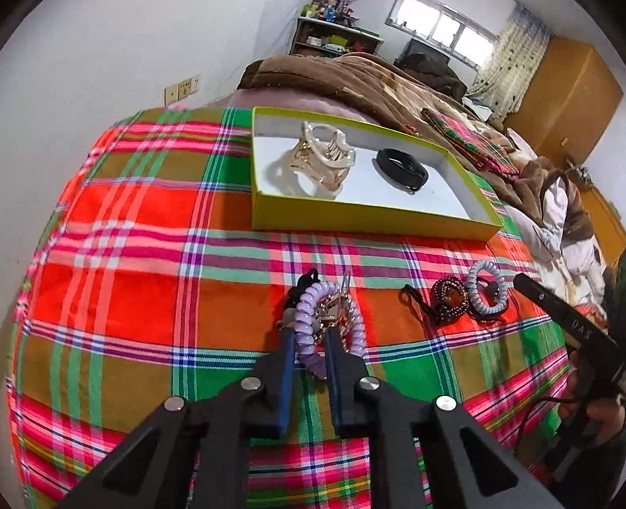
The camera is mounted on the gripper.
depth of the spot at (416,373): 14 cm
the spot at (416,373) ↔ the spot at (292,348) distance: 9 cm
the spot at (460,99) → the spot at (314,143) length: 248 cm
